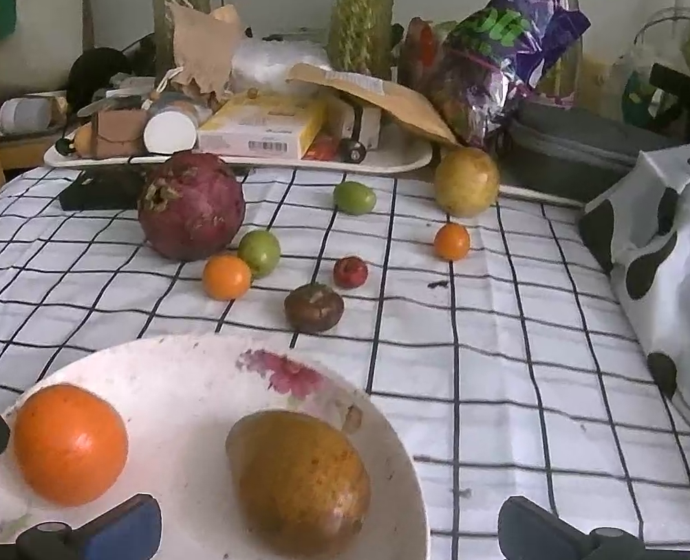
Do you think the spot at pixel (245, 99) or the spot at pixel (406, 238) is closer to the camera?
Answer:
spot at pixel (406, 238)
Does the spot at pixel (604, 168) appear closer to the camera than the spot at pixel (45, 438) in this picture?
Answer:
No.
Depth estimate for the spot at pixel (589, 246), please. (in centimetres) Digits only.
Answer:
40.3
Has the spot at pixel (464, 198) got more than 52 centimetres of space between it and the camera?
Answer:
No.
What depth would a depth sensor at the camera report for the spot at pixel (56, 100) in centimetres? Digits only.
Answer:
88.2
